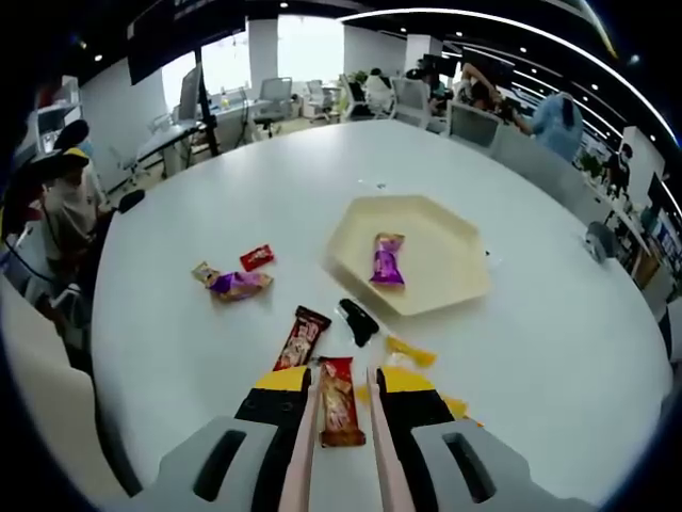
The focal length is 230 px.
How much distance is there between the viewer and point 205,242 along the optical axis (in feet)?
0.976

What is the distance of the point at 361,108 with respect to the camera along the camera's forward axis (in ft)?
6.573

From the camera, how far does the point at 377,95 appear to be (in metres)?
2.619

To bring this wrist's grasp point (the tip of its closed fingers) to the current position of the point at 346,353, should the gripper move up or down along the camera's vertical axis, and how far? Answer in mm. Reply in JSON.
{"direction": "down", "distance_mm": 29}

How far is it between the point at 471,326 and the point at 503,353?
53 millimetres

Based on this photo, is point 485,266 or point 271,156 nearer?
point 485,266

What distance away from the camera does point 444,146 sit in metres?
0.664

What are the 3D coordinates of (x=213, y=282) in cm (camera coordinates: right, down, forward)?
(-16.4, 2.3, 24.6)

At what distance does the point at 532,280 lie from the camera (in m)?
0.267

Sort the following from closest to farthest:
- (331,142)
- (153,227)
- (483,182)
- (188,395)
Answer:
(188,395) < (153,227) < (483,182) < (331,142)

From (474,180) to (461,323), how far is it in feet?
1.416

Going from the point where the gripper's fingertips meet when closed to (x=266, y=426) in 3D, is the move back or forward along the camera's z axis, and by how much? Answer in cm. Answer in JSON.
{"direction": "back", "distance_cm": 7.6}

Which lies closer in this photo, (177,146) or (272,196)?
(272,196)

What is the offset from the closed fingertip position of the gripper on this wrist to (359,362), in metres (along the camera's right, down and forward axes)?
(0.002, 0.036, 0.068)

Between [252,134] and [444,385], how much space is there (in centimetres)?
269.1

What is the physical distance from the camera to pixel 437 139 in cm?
72.9

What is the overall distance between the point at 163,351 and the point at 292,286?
0.588 ft

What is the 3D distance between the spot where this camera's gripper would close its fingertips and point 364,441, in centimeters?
8.9

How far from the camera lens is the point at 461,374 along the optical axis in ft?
0.601

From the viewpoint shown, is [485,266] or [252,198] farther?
[252,198]

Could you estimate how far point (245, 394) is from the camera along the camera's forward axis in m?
0.167

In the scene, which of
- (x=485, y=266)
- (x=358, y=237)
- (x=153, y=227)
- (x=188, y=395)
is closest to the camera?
(x=188, y=395)

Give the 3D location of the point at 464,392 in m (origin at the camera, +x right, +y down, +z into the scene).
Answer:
(0.115, 0.124, 0.171)

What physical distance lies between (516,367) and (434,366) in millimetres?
109

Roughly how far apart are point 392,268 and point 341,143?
50.3cm

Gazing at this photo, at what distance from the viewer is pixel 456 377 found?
0.182 m

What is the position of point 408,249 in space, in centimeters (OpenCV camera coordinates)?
(8.4, -2.0, 29.1)
